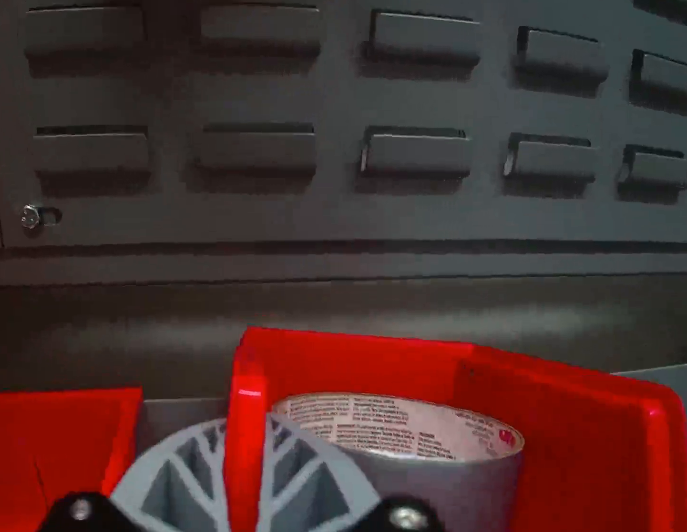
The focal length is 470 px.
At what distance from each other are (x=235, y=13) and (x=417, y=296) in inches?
6.90

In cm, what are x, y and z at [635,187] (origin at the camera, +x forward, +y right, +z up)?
(26.3, 16.2, 4.4)

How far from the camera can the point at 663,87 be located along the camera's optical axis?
0.822 feet

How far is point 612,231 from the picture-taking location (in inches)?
10.51

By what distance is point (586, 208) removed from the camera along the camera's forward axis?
25.8cm

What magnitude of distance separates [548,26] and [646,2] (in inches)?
2.70

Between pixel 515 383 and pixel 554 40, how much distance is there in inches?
6.33

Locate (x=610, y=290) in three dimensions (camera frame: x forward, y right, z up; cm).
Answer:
(32.0, 17.9, -1.5)

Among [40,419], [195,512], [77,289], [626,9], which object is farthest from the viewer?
[626,9]

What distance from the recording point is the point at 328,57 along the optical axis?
0.202 m

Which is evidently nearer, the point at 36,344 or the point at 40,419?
the point at 40,419

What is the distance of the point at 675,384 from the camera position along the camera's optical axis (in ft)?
0.894

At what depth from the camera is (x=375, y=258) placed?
0.238 meters

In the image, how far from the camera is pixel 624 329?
32.8 centimetres

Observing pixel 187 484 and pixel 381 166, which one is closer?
pixel 187 484

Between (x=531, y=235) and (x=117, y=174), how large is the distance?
8.14 inches

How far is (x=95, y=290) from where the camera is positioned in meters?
0.213

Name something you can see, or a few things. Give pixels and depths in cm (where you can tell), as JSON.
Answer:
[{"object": "red open-front plastic bin", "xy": [594, 479]}, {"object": "dark grey louvred metal panel", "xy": [396, 38], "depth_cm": 20.5}]
